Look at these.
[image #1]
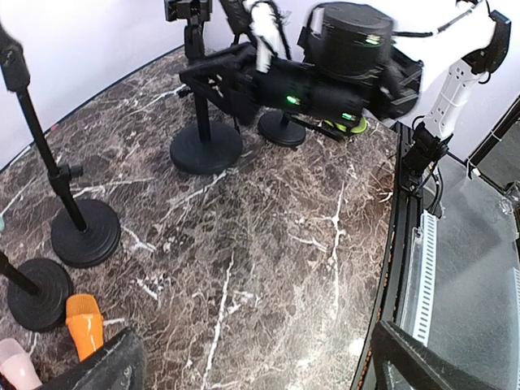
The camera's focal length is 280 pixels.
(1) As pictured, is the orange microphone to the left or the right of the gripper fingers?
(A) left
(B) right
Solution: (A) left
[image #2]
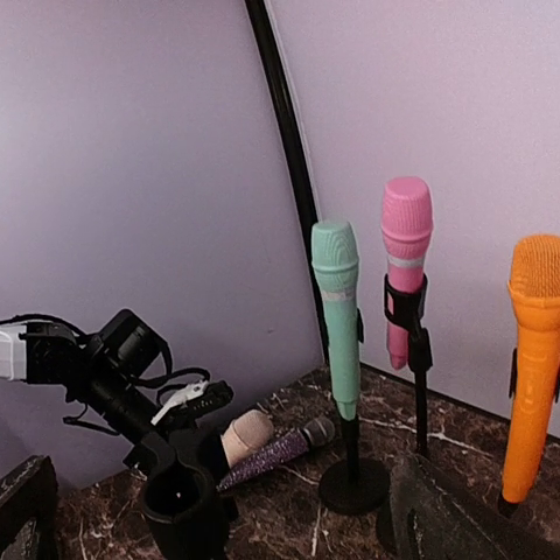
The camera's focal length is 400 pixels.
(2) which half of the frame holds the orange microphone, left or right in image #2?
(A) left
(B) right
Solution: (B) right
